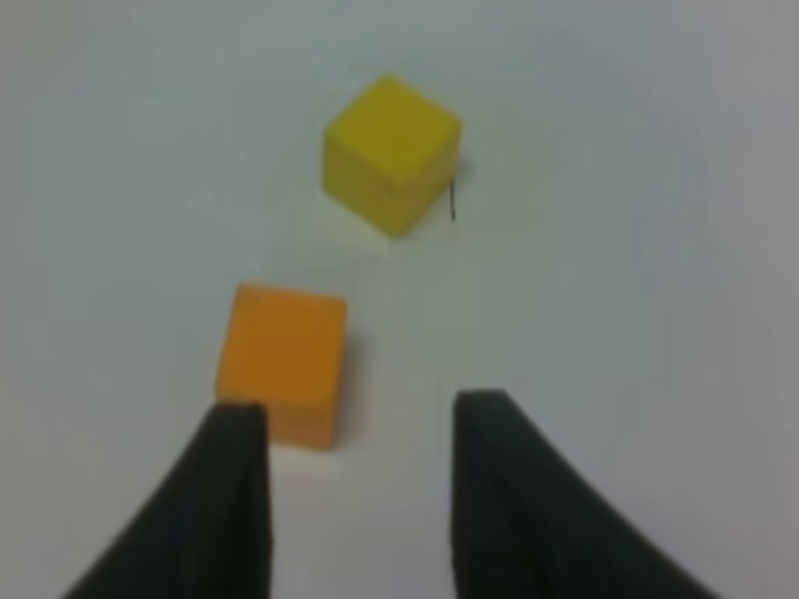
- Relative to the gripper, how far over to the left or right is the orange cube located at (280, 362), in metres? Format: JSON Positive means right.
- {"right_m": -0.008}
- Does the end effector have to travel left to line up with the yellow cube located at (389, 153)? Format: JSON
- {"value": false}
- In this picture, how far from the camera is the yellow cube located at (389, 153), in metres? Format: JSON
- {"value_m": 0.409}
